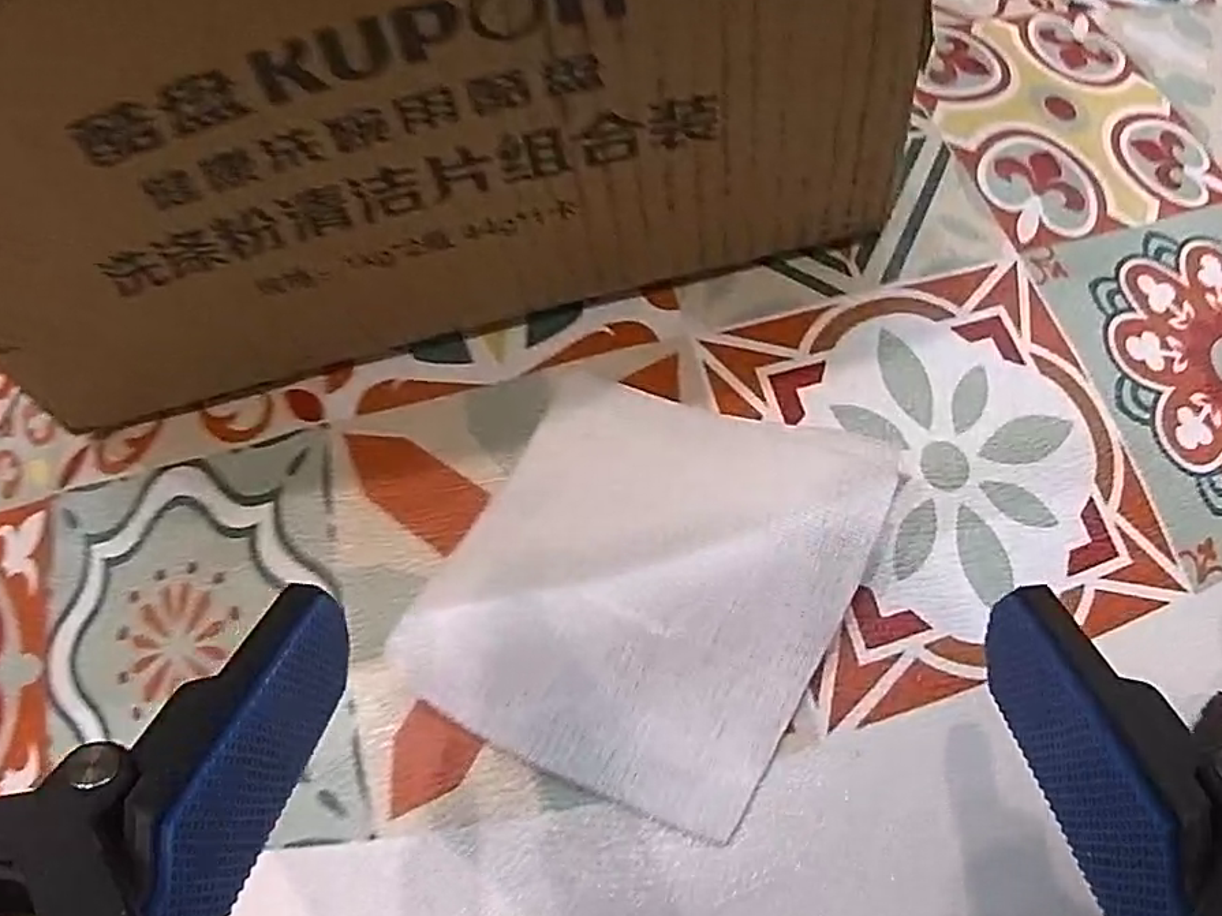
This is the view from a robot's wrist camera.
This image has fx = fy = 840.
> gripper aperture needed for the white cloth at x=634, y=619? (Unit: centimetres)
approx. 7.5 centimetres
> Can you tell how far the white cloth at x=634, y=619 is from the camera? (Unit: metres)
approx. 0.160 metres
